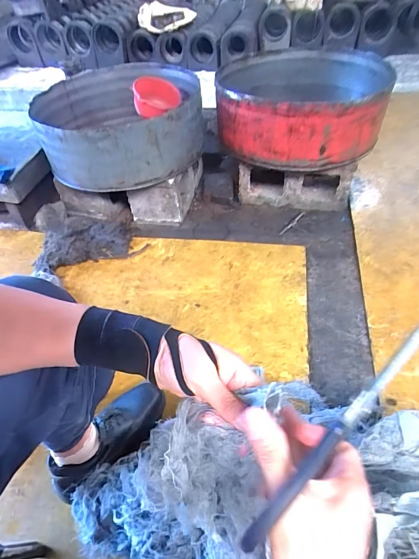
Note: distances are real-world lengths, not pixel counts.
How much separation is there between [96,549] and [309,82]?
1.494 meters

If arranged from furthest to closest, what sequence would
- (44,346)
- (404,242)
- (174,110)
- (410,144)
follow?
(410,144), (404,242), (174,110), (44,346)

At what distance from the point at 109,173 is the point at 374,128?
79.2cm

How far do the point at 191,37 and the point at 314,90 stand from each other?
1375 millimetres

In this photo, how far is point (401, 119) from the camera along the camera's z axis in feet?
5.280

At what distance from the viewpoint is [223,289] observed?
983 millimetres

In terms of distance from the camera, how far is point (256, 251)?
1069 mm

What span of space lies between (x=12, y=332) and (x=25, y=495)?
56.7cm

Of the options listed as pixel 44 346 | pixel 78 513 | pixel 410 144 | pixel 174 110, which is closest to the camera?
pixel 44 346

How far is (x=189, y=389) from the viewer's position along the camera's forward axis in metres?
0.284

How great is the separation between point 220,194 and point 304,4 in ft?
5.800

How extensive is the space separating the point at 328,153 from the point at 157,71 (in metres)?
0.706

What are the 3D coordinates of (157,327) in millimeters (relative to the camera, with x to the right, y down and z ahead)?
(-48, 45, 316)

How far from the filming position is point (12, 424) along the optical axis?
0.366 m

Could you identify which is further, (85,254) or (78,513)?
(85,254)

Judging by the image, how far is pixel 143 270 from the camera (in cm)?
106.4

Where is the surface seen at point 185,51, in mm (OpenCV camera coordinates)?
(-155, -1471, 2190)

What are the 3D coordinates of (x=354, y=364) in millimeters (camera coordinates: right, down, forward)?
(339, 198, 798)

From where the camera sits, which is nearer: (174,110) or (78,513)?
(78,513)

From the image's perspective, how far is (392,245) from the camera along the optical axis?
1.035 metres

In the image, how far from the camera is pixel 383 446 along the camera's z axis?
51.9 cm

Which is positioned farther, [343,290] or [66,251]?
[66,251]

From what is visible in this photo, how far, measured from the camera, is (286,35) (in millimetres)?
2252
